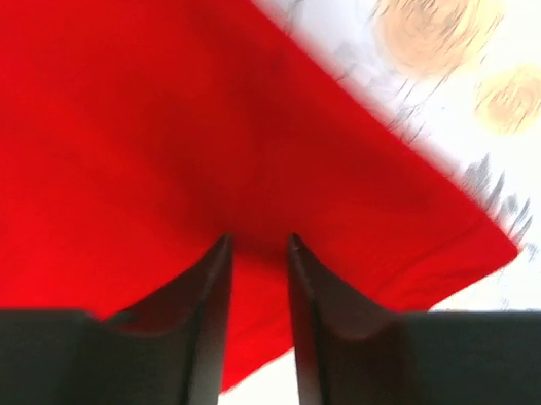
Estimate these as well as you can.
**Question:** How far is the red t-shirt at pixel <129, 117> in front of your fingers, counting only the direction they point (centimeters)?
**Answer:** About 2.2 cm

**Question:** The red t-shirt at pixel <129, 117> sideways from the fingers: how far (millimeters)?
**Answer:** Left 43 mm

